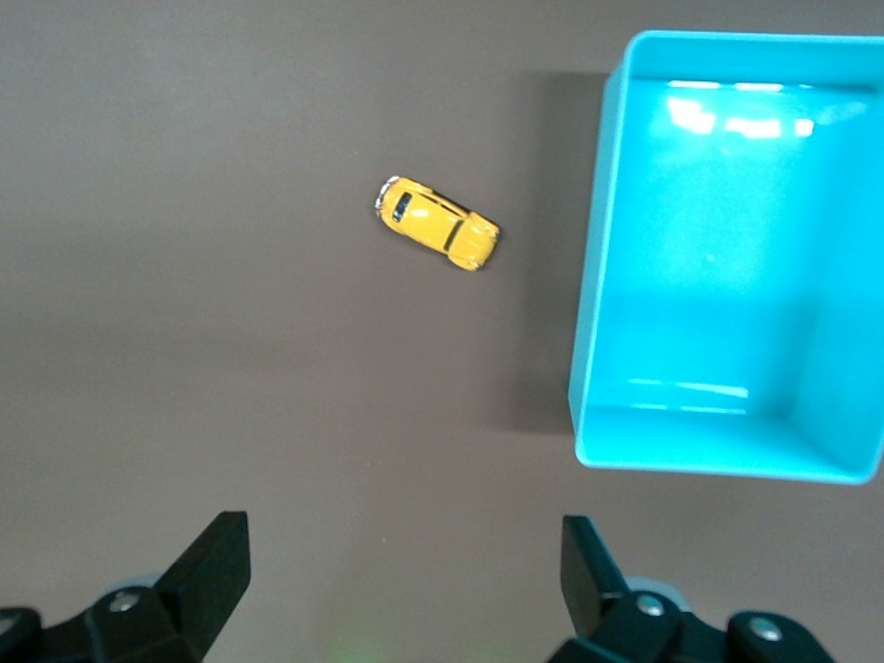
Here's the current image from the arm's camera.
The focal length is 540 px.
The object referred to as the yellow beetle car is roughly 110 mm long.
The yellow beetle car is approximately 44 mm in width.
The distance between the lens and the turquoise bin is 504 mm.
